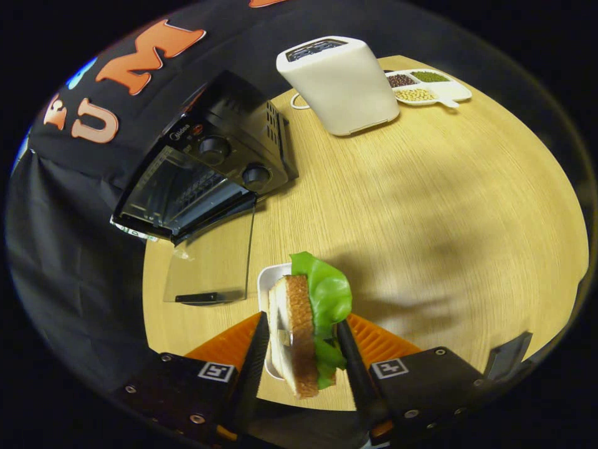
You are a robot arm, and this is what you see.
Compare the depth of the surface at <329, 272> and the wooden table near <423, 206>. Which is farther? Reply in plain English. The wooden table near <423, 206>, I'd say.
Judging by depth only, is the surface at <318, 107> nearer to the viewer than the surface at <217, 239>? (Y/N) Y
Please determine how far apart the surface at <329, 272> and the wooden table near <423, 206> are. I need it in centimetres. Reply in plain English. My estimate is 14.8 cm.
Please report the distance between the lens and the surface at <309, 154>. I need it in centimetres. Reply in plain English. Looks like 29.4 cm.
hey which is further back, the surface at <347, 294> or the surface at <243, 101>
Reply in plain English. I'd go with the surface at <243, 101>.
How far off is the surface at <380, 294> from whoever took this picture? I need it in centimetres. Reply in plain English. About 19.6 cm.
